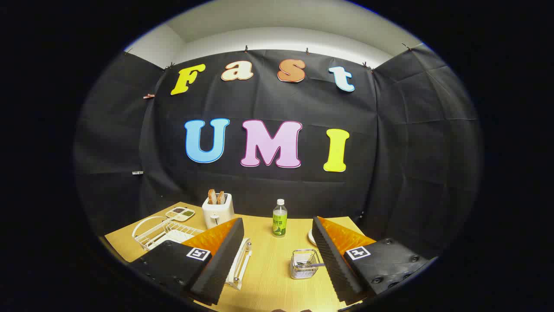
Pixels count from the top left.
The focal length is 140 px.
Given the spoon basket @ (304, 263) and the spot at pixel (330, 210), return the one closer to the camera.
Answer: spoon basket @ (304, 263)
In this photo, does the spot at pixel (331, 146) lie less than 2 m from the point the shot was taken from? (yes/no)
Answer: Yes
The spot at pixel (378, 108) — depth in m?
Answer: 0.837
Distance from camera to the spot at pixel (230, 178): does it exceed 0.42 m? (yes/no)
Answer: Yes
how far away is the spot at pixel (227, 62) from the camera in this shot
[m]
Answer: 0.737
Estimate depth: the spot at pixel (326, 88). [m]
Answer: 0.805
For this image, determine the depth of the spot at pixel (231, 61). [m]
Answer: 0.738
